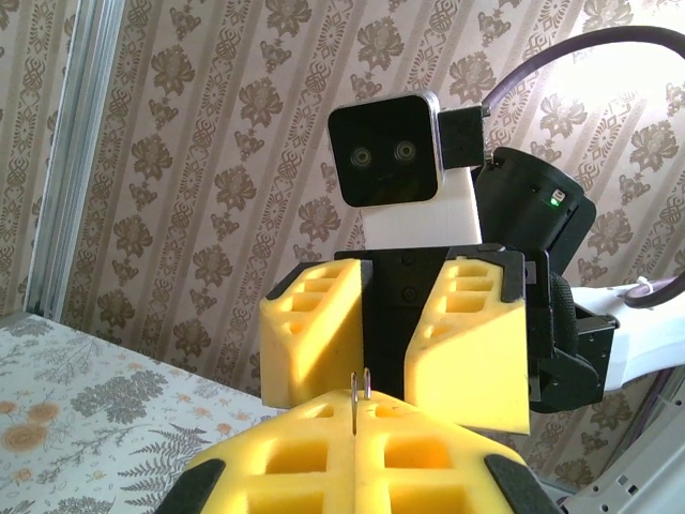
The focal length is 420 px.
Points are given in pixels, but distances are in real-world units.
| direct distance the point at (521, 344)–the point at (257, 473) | 7.1 cm. |
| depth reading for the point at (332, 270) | 15.3 cm. |
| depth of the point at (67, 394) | 52.9 cm. |
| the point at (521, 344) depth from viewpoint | 10.3 cm. |
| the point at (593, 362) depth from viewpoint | 25.6 cm. |
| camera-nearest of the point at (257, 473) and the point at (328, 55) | The point at (257, 473). |
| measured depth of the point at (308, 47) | 60.6 cm. |
